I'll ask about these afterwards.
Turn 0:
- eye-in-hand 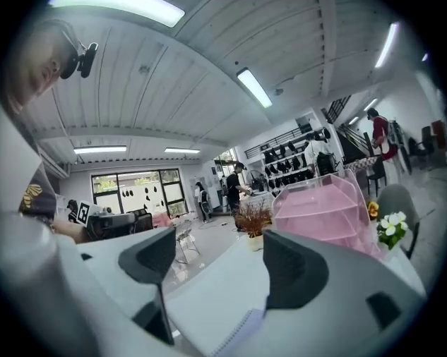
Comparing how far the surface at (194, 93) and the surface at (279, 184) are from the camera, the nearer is the surface at (194, 93).
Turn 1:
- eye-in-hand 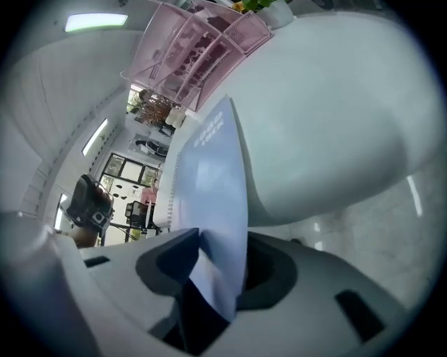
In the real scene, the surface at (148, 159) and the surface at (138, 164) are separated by 0.51m, point to point.
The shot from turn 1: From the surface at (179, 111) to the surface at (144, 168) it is 4.70m.
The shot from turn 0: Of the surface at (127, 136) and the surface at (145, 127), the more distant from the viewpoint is the surface at (145, 127).
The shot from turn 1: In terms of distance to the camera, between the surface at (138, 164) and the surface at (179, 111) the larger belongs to the surface at (138, 164).
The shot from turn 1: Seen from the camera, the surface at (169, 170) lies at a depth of 0.40m.
